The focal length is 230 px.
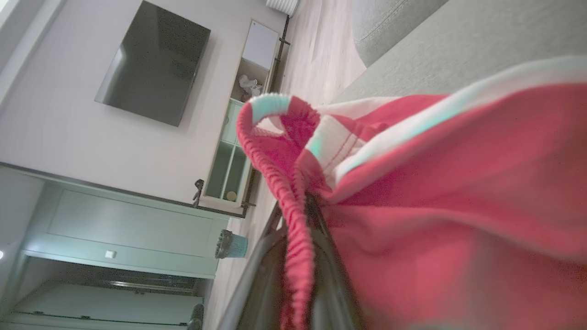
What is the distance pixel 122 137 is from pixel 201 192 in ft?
3.14

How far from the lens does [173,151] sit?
7.607ft

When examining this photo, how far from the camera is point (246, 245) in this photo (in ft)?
6.76

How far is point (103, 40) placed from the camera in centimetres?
219.9

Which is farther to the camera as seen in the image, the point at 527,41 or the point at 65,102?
the point at 65,102

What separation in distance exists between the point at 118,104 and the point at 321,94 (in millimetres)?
2007

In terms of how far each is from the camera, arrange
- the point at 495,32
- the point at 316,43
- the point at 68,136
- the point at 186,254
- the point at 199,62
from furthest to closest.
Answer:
the point at 186,254
the point at 199,62
the point at 68,136
the point at 316,43
the point at 495,32

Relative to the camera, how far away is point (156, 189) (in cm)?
222.9

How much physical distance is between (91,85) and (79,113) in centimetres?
30.8

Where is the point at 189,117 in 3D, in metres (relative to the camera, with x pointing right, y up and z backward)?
(-1.119, 0.711, -2.415)

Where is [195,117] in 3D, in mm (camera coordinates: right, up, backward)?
(-1067, 711, -2433)

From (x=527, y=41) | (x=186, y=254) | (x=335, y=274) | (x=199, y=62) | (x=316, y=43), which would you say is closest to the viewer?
(x=335, y=274)

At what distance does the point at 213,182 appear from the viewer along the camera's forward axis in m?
2.23

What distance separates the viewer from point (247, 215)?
2.39 meters

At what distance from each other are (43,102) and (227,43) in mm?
1915

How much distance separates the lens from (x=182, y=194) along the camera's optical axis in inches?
91.03

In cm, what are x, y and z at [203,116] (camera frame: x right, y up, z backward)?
(-99.1, 73.6, -246.9)

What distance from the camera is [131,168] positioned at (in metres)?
2.17

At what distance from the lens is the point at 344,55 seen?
1.25 metres

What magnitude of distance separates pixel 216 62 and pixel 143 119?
1.04m

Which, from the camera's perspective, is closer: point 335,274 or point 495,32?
point 335,274

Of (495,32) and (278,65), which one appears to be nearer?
(495,32)

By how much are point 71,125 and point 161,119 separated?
775mm
